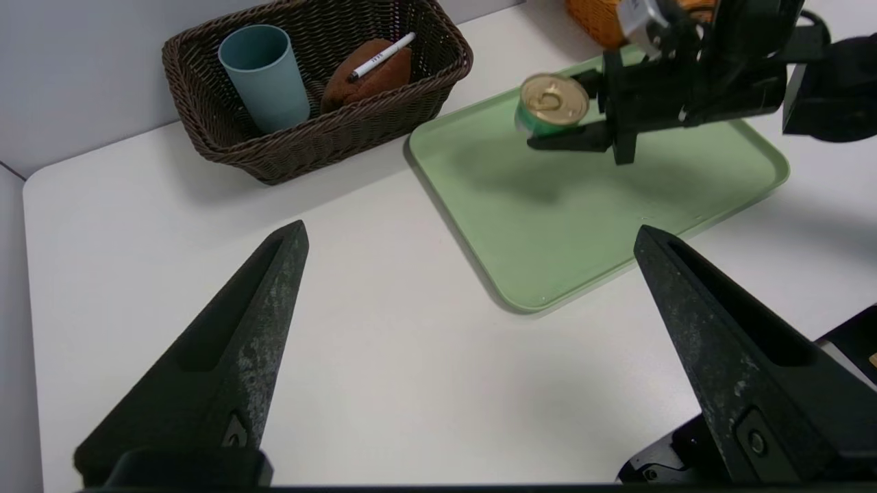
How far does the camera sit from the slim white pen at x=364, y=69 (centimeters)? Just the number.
46.6
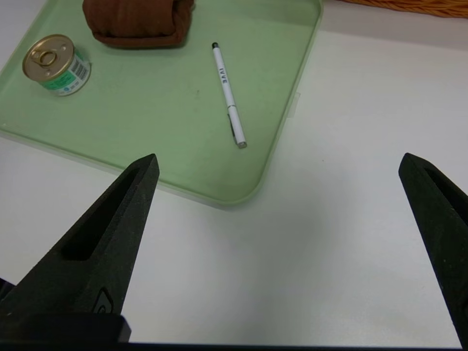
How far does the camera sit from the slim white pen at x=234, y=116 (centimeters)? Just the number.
32.5
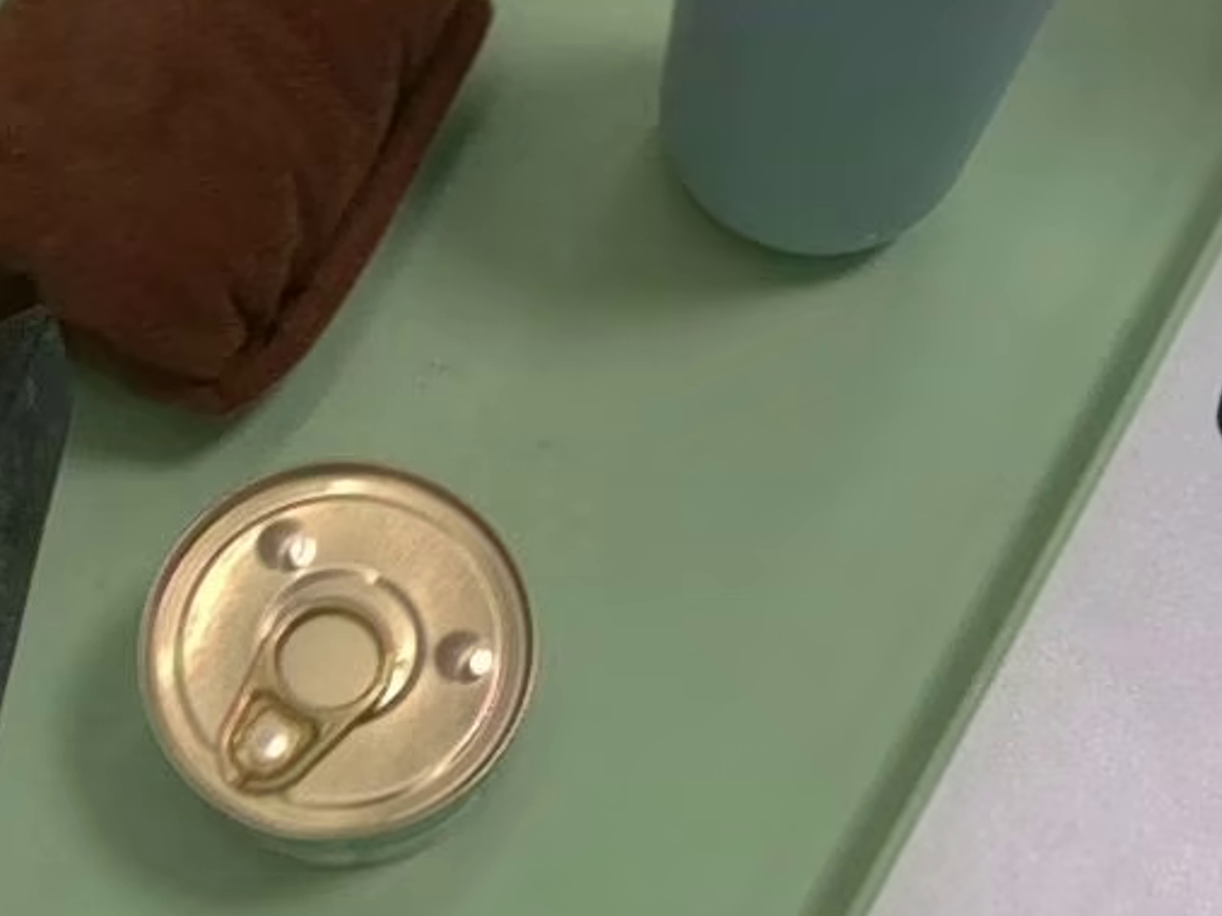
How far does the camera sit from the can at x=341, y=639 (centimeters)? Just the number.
26.1
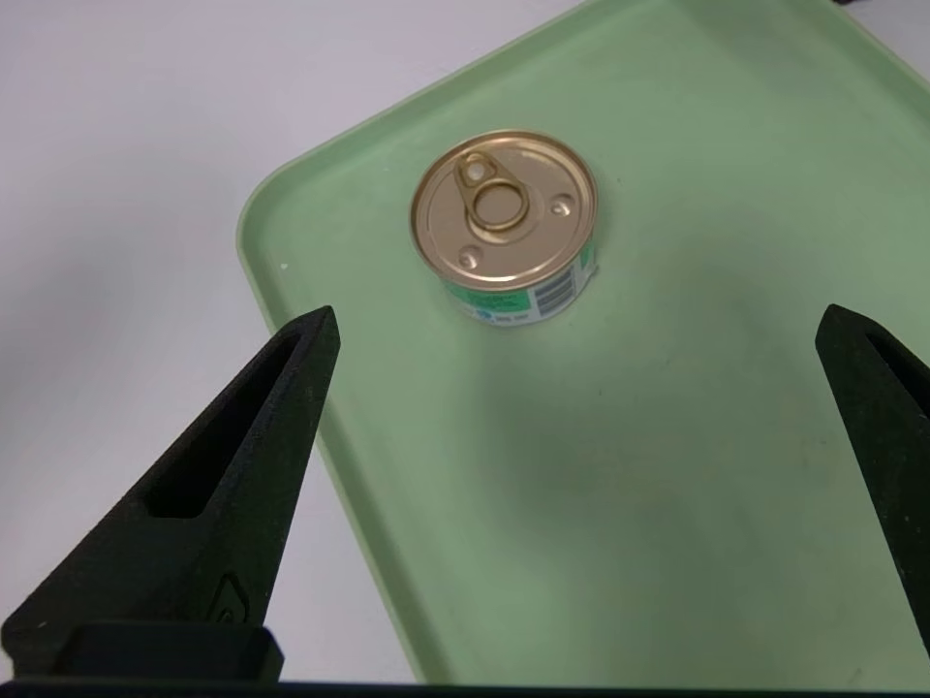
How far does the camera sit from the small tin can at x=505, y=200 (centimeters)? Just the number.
22.5
